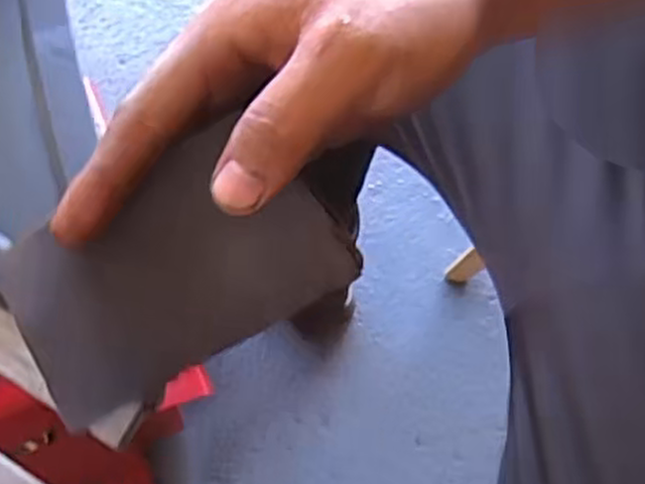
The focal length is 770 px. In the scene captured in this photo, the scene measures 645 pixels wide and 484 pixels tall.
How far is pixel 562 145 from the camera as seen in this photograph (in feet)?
1.513

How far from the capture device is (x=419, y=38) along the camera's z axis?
0.792 feet

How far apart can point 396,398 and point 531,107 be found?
55.2cm

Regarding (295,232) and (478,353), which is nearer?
(295,232)

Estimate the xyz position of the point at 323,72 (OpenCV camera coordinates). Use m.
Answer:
(0.000, -0.051, 0.229)

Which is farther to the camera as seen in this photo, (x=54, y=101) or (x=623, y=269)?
(x=623, y=269)

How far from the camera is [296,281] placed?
0.266 meters

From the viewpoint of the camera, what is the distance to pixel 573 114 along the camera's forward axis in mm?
453

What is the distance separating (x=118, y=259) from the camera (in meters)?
0.262

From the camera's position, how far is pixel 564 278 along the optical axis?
456 millimetres

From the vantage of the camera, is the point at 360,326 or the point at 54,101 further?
the point at 360,326

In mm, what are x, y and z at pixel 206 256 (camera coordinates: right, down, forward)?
(-40, 5, 265)

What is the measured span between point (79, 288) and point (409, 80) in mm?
131

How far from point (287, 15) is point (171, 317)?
109 millimetres

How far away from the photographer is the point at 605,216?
449mm

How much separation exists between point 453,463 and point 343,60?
78.6cm

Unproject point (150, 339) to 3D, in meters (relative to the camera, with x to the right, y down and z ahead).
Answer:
(-0.059, 0.034, 0.262)

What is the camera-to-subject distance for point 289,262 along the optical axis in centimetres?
26.6

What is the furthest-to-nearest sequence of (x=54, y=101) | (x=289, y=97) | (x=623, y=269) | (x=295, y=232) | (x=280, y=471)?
1. (x=280, y=471)
2. (x=623, y=269)
3. (x=54, y=101)
4. (x=295, y=232)
5. (x=289, y=97)

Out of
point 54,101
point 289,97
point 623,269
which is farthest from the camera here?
point 623,269

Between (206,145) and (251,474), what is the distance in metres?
0.706

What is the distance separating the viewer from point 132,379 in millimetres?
259

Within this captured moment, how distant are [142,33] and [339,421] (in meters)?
0.641
